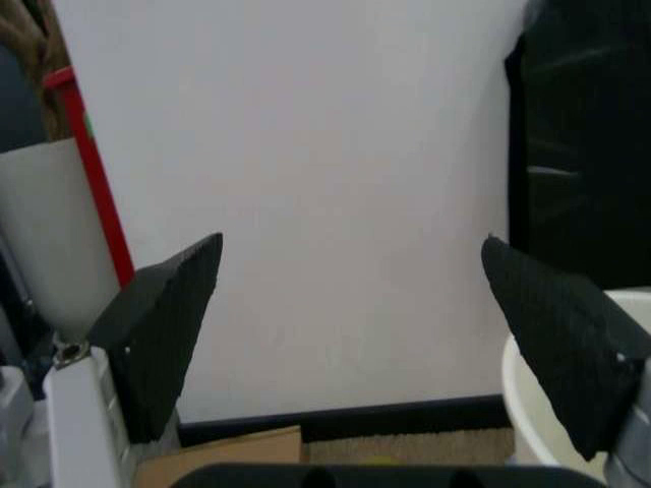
> Along the viewing direction, how far away is the wall at pixel 352,240?
roughly 51.5cm
> Say the depth of pixel 294,208.
roughly 50.7cm
> distance from camera to pixel 326,165?
roughly 48.4cm
